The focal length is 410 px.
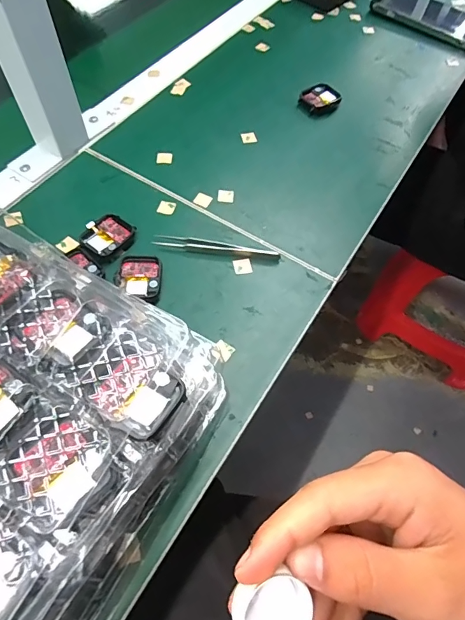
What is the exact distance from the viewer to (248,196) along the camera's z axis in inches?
16.23

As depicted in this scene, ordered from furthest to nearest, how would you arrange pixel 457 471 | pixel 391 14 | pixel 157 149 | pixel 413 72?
pixel 457 471
pixel 391 14
pixel 413 72
pixel 157 149

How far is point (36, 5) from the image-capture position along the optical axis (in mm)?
325

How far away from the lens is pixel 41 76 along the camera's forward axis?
0.35 meters

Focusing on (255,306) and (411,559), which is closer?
(411,559)

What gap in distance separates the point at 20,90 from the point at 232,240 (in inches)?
9.23

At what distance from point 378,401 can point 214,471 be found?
884mm

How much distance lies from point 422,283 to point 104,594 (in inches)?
36.52

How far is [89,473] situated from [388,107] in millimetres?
516

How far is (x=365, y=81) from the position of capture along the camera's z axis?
1.696 ft

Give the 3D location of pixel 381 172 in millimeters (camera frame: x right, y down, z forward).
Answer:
(160, -148, 439)

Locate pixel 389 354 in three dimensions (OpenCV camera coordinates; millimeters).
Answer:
(437, 123, 1137)

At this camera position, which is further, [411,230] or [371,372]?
[371,372]

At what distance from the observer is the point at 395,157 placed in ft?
1.48

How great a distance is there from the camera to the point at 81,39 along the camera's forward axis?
1.12 metres

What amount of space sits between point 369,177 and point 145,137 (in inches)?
9.73

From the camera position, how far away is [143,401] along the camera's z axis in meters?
0.21

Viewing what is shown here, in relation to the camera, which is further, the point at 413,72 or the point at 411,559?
the point at 413,72

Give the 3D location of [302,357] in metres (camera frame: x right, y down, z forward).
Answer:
(0.192, 0.130, 1.115)

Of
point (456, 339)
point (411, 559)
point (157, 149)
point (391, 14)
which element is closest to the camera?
point (411, 559)

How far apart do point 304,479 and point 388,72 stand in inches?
32.21

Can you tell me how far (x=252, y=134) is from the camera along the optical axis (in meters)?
0.45

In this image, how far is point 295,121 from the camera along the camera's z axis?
18.66 inches
